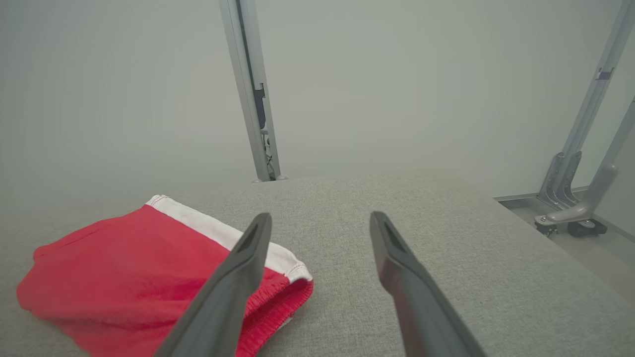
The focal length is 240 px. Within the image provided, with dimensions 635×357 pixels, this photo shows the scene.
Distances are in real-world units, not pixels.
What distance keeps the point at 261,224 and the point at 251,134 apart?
2.070 feet

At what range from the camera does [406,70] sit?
0.626 m

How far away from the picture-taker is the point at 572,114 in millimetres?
722

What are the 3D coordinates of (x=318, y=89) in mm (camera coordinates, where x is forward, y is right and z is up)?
(634, 4, 283)

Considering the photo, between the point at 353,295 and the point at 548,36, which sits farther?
the point at 548,36

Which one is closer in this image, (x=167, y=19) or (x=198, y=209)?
(x=198, y=209)

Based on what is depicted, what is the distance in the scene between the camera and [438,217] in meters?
0.310

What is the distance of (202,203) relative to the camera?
37.4cm

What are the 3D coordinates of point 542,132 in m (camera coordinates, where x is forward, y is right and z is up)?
(0.745, 0.710, 0.208)

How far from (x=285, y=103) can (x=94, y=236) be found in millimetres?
499

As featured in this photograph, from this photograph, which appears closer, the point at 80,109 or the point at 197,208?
the point at 197,208

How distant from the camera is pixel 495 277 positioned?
22.4 centimetres

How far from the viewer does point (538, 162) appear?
0.799 metres

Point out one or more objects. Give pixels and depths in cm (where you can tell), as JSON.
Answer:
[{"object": "dark castor", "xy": [578, 228], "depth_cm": 74.0}, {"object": "smooth pale floor", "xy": [595, 263]}]

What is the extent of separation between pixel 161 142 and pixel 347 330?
68.8 centimetres

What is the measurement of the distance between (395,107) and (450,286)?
571mm

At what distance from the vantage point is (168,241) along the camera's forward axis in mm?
271

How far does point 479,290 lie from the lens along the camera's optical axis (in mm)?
213
